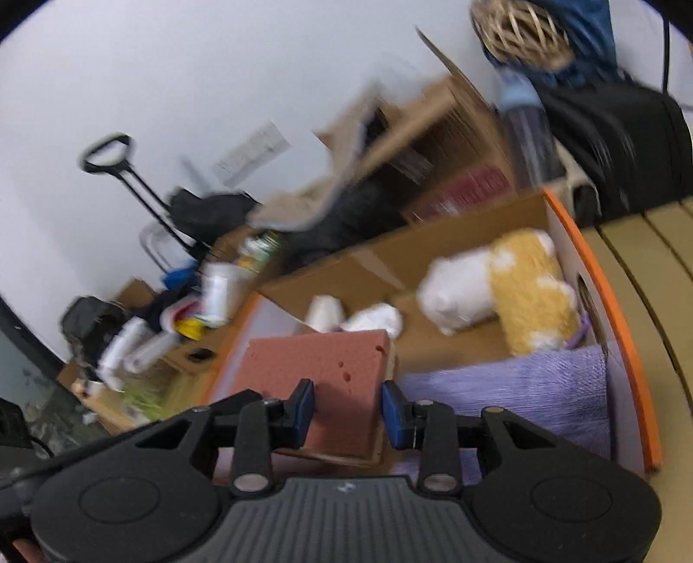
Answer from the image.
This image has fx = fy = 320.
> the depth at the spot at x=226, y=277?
15.4 in
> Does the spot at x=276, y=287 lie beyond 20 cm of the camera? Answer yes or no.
yes
